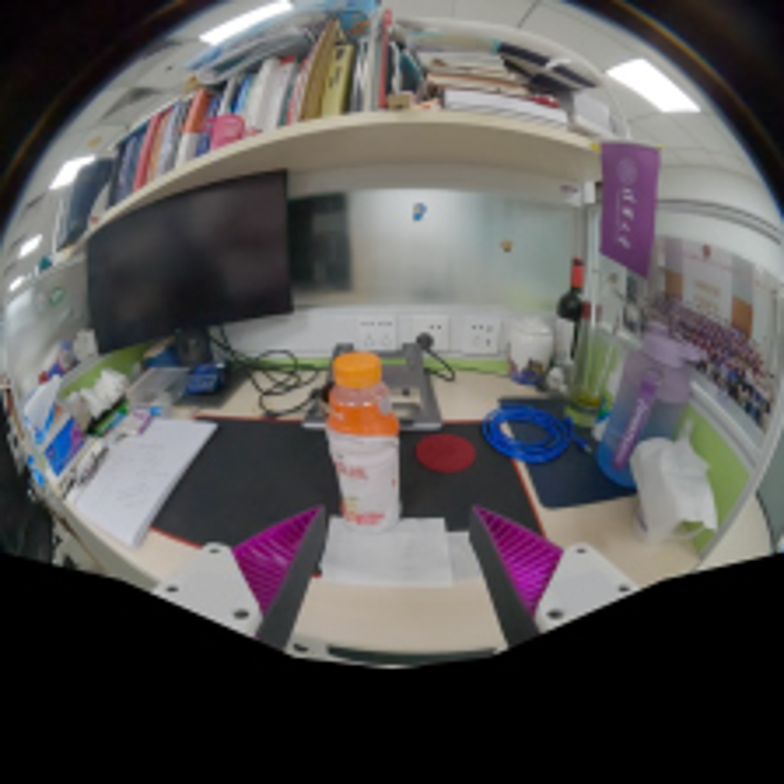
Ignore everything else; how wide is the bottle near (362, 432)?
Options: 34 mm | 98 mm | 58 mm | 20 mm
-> 58 mm
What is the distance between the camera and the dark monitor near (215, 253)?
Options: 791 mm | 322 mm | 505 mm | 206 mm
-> 505 mm
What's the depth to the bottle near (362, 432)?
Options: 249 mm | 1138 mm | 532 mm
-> 249 mm
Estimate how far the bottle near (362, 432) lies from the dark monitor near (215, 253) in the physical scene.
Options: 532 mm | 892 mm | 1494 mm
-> 532 mm
